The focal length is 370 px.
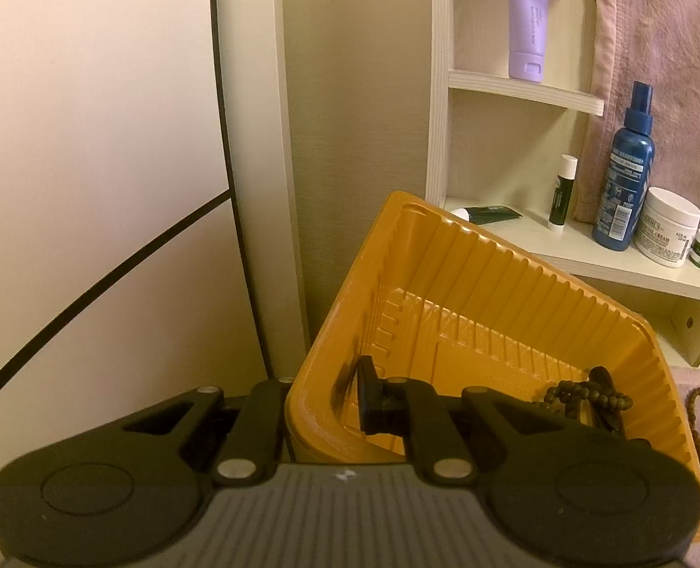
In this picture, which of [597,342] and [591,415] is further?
[597,342]

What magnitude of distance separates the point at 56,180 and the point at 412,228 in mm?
251

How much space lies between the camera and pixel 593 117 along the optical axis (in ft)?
0.842

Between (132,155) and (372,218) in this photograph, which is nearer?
(132,155)

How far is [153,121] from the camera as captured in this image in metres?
0.249

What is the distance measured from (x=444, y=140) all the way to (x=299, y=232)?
0.247 m

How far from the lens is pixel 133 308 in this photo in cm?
27.2

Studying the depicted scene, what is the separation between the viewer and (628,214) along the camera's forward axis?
0.251 m

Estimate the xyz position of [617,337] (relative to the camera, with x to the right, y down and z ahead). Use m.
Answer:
(0.234, 0.048, 0.259)

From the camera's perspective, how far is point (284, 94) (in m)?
0.321

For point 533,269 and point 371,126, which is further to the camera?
point 371,126

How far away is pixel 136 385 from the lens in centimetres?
28.3

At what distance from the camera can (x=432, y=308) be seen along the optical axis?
0.270 meters

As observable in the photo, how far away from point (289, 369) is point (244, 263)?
0.643 feet

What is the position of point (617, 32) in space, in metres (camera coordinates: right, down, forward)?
(0.240, -0.221, 0.202)

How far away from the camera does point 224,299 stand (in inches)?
15.91

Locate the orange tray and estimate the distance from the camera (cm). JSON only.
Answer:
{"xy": [478, 267], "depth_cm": 26.0}

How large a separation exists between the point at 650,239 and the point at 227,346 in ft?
1.555
